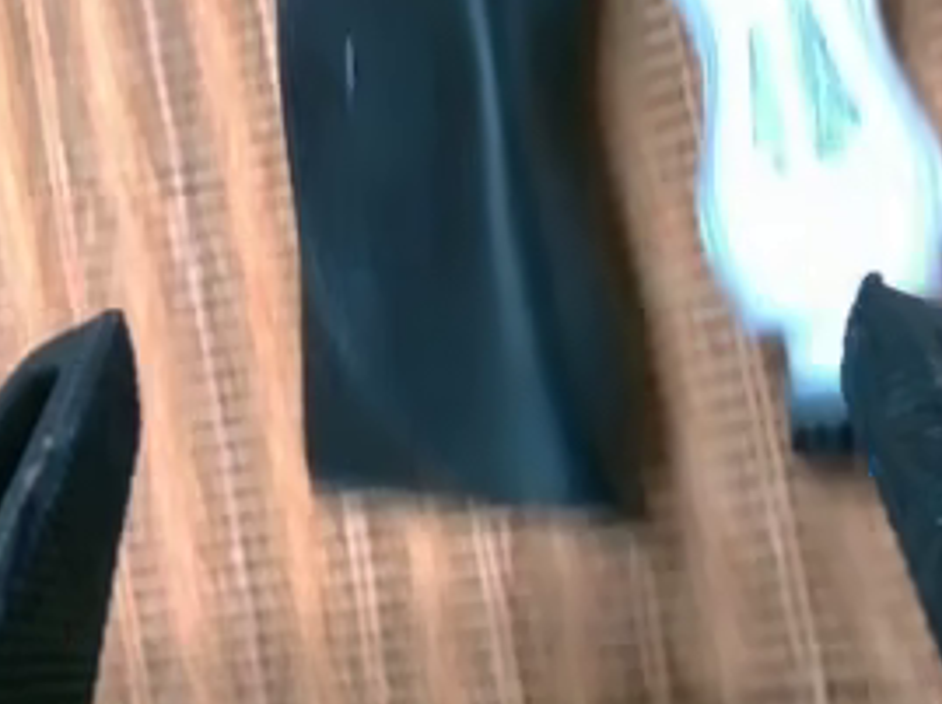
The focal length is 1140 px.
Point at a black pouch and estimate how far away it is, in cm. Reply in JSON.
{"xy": [471, 376], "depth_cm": 23.3}
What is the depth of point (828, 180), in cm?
19.9
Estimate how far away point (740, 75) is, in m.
0.20
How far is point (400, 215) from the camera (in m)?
0.24
